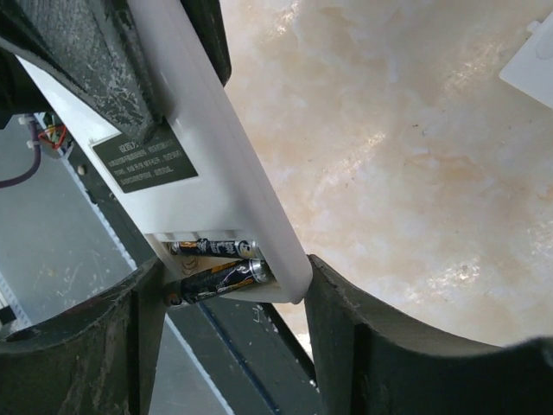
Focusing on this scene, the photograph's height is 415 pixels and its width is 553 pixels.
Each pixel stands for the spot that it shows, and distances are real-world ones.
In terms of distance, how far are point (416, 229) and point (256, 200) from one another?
177 millimetres

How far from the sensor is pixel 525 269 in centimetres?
21.8

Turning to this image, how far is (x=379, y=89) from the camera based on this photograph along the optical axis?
0.750ft

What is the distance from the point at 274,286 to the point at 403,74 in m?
0.166

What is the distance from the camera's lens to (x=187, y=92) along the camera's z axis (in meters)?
0.078

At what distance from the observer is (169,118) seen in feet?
0.267

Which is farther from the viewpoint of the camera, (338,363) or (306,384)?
(306,384)

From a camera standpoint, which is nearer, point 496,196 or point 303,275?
point 303,275

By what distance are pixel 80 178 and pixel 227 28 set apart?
0.247 meters

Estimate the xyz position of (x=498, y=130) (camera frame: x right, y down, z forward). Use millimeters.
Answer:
(116, -41, 205)

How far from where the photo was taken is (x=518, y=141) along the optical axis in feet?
0.665

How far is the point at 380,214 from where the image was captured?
9.85 inches

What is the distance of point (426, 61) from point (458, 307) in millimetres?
149

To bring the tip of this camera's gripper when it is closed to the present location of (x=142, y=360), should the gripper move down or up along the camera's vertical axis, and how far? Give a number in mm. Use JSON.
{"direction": "down", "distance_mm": 22}

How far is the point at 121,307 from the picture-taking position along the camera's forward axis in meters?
0.088

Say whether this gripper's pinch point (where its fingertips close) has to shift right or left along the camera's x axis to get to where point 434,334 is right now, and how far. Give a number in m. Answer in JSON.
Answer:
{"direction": "right", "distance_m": 0.048}

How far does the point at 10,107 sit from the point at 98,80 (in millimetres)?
303

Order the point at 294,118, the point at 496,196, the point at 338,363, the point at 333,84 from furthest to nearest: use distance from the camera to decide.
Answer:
the point at 294,118, the point at 333,84, the point at 496,196, the point at 338,363

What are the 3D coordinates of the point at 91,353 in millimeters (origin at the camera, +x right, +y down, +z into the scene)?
(-35, 28, 67)

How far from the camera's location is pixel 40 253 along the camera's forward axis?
1.653 feet

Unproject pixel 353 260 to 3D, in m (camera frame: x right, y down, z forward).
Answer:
(0.054, 0.038, 0.270)

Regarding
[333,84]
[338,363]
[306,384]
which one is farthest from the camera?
[306,384]

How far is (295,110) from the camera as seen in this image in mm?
259

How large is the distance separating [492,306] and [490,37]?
151 millimetres

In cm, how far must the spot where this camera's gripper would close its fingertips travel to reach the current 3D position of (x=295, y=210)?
13.9

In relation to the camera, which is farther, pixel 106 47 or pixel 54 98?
pixel 54 98

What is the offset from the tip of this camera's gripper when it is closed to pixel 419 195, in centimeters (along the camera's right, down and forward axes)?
(10.3, -2.9, 8.7)
